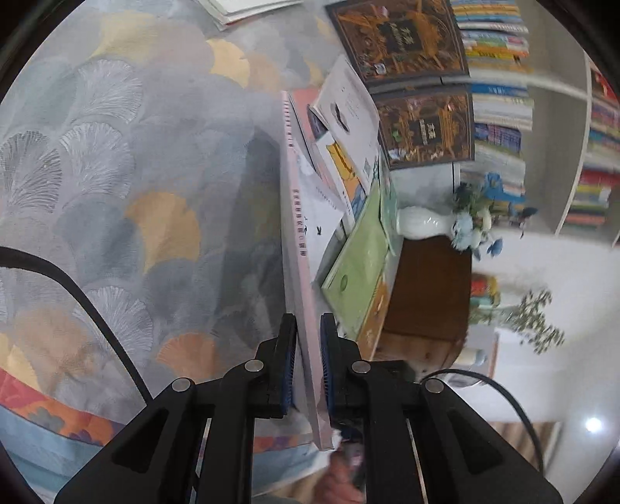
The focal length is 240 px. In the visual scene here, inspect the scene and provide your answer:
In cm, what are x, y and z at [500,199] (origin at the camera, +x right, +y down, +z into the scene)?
(57.5, -17.8, 51.6)

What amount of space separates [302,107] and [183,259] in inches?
7.86

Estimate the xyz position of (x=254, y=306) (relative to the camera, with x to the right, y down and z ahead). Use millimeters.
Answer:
(-46, 42, 201)

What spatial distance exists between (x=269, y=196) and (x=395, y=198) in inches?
19.14

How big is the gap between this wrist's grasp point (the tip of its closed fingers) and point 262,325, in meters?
0.095

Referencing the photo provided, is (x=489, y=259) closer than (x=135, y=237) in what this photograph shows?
No

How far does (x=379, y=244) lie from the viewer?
1.322ft

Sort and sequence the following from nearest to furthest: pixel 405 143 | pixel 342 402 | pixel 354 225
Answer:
pixel 342 402 < pixel 354 225 < pixel 405 143

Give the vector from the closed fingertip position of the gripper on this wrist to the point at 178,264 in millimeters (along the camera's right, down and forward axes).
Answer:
(-84, -31, 8)

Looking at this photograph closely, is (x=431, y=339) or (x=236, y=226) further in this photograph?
(x=431, y=339)

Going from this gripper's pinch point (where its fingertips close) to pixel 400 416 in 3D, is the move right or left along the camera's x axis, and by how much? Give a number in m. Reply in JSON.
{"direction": "right", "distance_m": 0.026}

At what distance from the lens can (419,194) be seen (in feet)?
2.051

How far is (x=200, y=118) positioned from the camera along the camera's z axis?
132 mm

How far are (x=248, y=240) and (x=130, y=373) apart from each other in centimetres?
13.7

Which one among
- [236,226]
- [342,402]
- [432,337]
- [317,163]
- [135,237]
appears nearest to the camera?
[342,402]

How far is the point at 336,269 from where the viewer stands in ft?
0.931

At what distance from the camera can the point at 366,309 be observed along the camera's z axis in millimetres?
398

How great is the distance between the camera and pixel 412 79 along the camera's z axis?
330 mm

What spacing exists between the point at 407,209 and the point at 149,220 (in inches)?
24.70

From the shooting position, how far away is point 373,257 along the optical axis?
38.5 cm

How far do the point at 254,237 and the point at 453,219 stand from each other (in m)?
0.541

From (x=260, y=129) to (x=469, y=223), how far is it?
1.824 feet

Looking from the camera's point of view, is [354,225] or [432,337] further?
[432,337]

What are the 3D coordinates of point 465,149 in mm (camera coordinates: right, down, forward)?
(362, -251, 413)

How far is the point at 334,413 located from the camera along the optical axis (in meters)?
0.065

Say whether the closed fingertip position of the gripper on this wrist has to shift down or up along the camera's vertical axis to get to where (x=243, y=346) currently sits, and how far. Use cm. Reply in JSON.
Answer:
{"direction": "down", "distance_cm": 4.1}

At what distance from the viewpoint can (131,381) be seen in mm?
107
